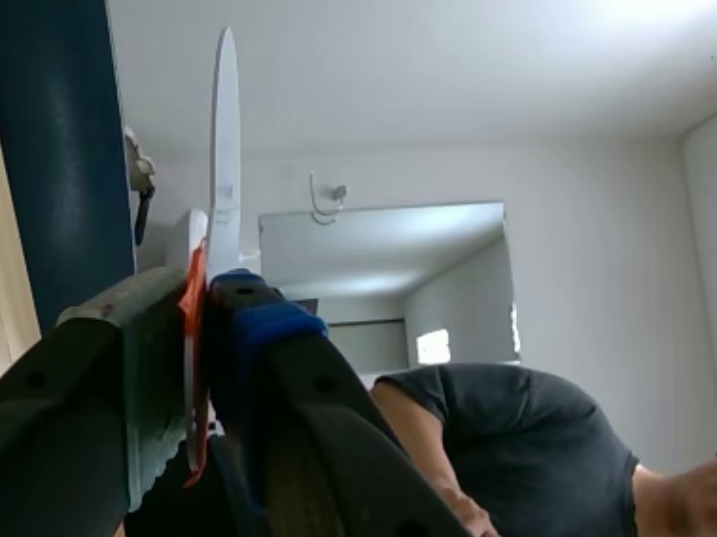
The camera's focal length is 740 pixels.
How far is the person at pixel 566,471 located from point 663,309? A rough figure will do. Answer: About 2.1 m.
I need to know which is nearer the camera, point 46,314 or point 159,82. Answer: It's point 46,314.
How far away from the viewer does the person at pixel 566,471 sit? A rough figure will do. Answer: Close to 1.1 m.
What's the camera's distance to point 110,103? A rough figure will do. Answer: Around 0.6 m.
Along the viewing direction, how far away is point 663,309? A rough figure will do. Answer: Point 663,309 sits about 3.0 m away.
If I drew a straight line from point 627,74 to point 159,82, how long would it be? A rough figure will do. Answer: I get 1.5 m.
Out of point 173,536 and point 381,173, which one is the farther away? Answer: My answer is point 381,173.
